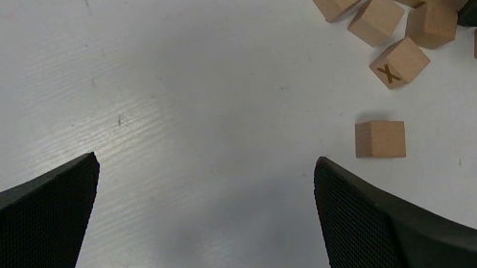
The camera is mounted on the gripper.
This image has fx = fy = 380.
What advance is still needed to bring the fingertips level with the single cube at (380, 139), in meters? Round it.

0.10m

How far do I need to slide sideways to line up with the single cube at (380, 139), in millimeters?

right: 136mm

